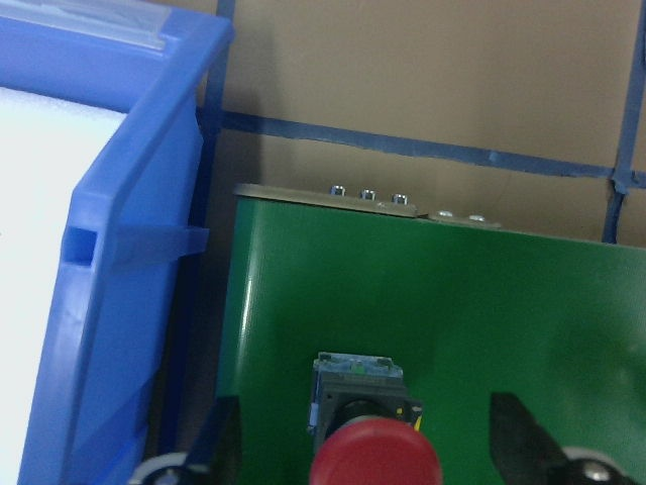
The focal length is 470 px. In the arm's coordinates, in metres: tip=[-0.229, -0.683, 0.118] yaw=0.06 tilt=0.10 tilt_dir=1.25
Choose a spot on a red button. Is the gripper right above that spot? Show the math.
Red button: at (373, 452)
Spot straight below the gripper: (361, 411)
Offset right in the picture ≈ 0.001 m
Offset up in the picture ≈ -0.003 m
Picture right, in the arm's axes = (cos(yaw), sin(yaw)) = (cos(0.06), sin(0.06)) = (0.998, 0.060)
Picture up, in the arm's axes = (-sin(yaw), cos(yaw)) = (-0.060, 0.998)
Move = offset right × picture right + offset up × picture up = 0.001 × (0.998, 0.060) + (-0.003) × (-0.060, 0.998) = (0.001, -0.003) m
Goal = tip + move = (-0.229, -0.683) + (0.001, -0.003) = (-0.228, -0.686) m
Length of the move = √(0.001² + (-0.003)²) = 0.003 m
Lined up (within 0.02 m)? 0.003 < 0.02, so yes
